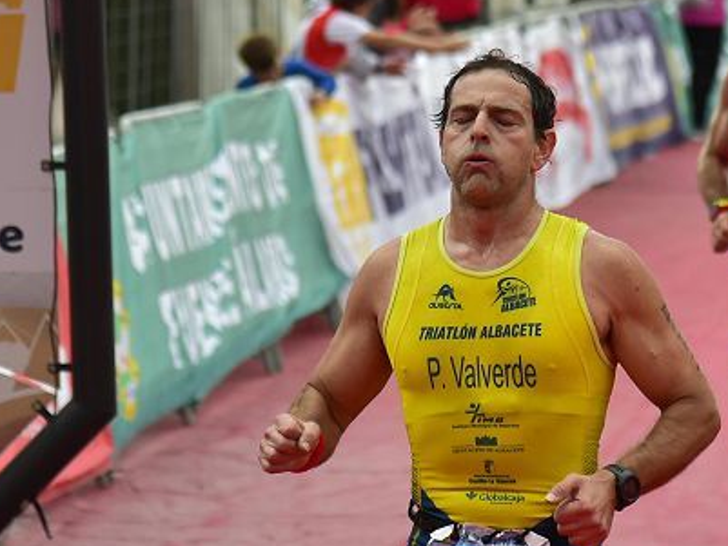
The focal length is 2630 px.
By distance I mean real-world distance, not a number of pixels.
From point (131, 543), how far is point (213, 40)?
10.6 metres

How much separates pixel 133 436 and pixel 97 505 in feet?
2.90

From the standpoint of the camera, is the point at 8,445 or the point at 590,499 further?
the point at 8,445

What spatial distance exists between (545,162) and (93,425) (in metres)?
2.55

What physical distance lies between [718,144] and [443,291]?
3.75 m

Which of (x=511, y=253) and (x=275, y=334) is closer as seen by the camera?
(x=511, y=253)

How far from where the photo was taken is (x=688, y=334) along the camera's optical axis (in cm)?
1497

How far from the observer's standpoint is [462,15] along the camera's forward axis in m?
21.1

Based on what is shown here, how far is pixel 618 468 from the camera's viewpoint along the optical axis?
17.7 feet

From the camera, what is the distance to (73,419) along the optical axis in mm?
7880

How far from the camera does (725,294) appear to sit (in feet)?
53.9

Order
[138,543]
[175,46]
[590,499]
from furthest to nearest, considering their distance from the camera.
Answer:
[175,46] > [138,543] > [590,499]

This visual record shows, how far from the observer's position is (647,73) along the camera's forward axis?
990 inches

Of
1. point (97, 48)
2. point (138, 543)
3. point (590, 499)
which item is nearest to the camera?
point (590, 499)

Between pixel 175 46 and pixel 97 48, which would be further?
pixel 175 46

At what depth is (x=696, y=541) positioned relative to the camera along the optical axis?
10.5 metres

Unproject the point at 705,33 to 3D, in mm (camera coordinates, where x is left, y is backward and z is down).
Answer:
(-3283, -25201, -2310)

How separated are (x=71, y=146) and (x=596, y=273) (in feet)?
8.79

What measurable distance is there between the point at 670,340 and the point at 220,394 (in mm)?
8484

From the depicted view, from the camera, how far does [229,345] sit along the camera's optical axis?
538 inches

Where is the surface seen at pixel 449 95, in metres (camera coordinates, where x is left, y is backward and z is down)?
(-0.18, -5.65, -0.38)

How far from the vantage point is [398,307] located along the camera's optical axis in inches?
218

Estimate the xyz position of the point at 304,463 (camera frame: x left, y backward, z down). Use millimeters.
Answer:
(123, -5423, 392)
